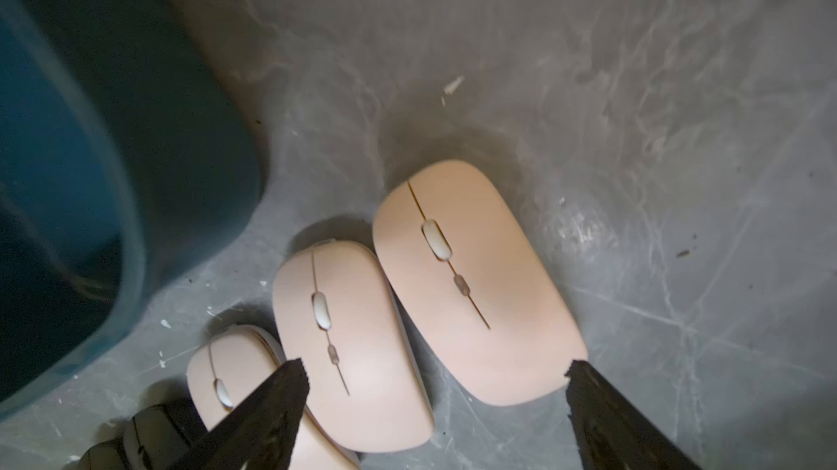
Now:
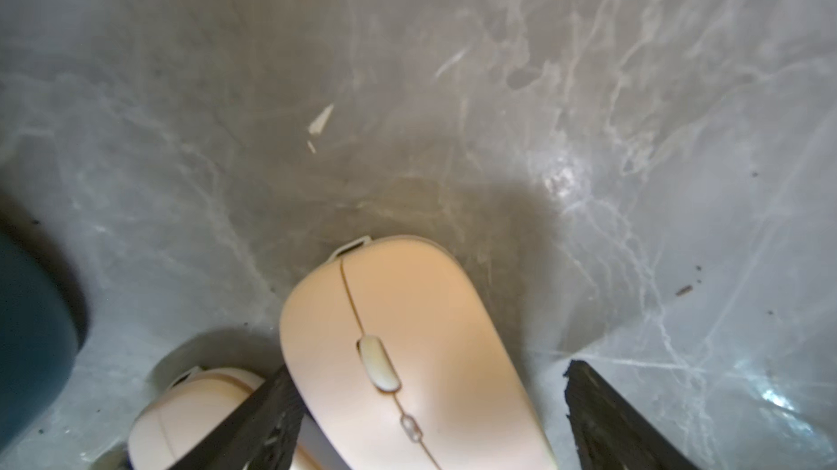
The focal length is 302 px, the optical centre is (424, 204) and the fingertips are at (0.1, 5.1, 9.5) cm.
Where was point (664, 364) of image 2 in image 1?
[664, 318]
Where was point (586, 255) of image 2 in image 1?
[612, 211]
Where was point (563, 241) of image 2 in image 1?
[597, 197]
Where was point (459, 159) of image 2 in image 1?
[535, 124]
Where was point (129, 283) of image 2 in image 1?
[296, 174]
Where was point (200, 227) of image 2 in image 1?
[357, 143]
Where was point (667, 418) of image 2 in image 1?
[662, 373]
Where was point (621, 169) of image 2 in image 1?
[643, 149]
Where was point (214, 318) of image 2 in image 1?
[342, 210]
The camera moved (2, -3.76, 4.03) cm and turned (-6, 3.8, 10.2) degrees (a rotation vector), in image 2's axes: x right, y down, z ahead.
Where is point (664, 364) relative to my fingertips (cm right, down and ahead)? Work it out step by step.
In image 1: (664, 318)
Lens distortion: small
Without the rotation = (664, 318) rotated by (6, -3.8, -10.2) degrees = (640, 240)
Parallax in y = 240 - 364 = -124 px
Pixels from centre = 240 - 204 = 36 px
Depth = (focal length * move down - pixels from centre * move ahead) / parallax = (302 * (-3.76) - 36 * 4.03) / (-124) = (-1135.52 - 145.08) / (-124) = -1280.6 / (-124) = 10.3 cm
Right of the camera ~ 8.2 cm
Down from the camera ~ 5.1 cm
Offset = (right, down, depth) - fingertips = (8.2, 5.1, 10.3) - (0.1, 5.1, 9.5) = (8.1, 0.0, 0.8) cm
Would the fingertips close on that exact spot? no
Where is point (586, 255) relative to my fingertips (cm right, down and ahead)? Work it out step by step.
In image 1: (612, 211)
Lens distortion: small
Without the rotation = (612, 211) rotated by (6, -3.8, -10.2) degrees = (582, 149)
Parallax in y = 149 - 255 = -106 px
Pixels from centre = 149 - 204 = -55 px
Depth = (focal length * move down - pixels from centre * move ahead) / parallax = (302 * (-3.76) - (-55) * 4.03) / (-106) = (-1135.52 - (-221.65)) / (-106) = -913.87 / (-106) = 8.6 cm
Right of the camera = (x - centre x) * depth / focal length = (586 - 424) * 8.6 / 302 = 4.6 cm
Down from the camera = (y - centre y) * depth / focal length = (255 - 204) * 8.6 / 302 = 1.5 cm
Offset = (right, down, depth) - fingertips = (4.6, 1.5, 8.6) - (0.1, 5.1, 9.5) = (4.5, -3.6, -0.9) cm
Would the fingertips close on that exact spot? no
